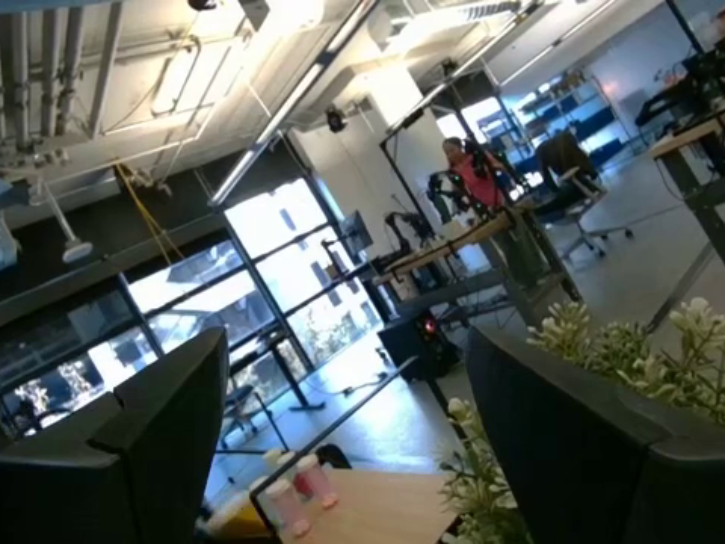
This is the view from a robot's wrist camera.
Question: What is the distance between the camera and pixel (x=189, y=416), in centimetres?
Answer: about 7.9 cm

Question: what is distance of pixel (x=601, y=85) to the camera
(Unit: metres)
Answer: about 4.688 m

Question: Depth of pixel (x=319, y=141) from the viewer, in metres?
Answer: about 4.486 m

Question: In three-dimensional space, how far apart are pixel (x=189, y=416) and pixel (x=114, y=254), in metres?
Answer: about 4.489 m

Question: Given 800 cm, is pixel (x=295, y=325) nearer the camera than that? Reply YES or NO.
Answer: YES

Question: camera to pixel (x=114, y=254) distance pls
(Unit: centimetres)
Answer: about 403.6 cm

